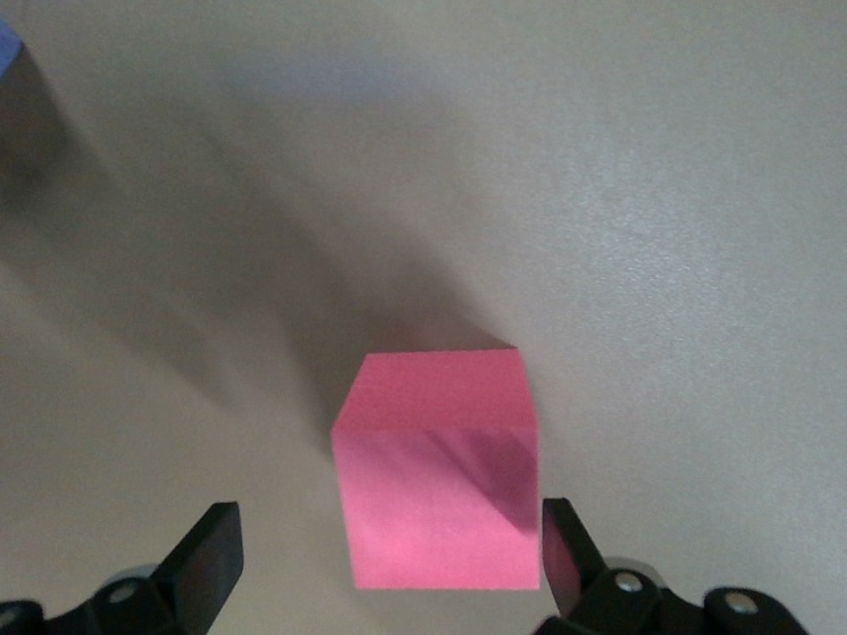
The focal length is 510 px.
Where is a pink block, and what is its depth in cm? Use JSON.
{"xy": [437, 430], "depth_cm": 14.6}
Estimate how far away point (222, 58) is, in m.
0.173
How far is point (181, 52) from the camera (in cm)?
17.3
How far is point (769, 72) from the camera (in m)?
0.165
